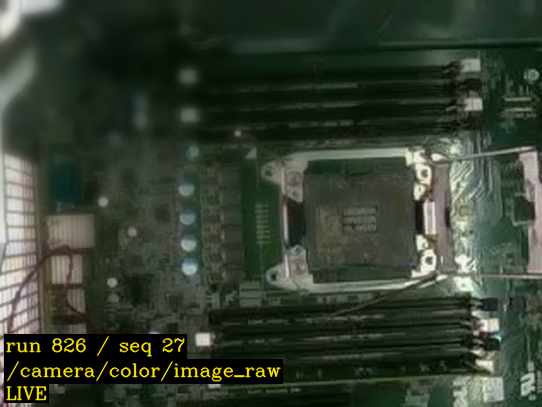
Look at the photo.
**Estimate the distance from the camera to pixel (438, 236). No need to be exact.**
364 millimeters

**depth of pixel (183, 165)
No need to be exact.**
361 millimeters

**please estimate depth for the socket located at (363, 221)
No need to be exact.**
367 millimeters

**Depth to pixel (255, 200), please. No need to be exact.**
364 millimeters

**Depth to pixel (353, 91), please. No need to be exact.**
369 millimeters

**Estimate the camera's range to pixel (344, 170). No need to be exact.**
368 millimeters

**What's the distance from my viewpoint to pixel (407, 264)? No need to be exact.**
367 millimeters

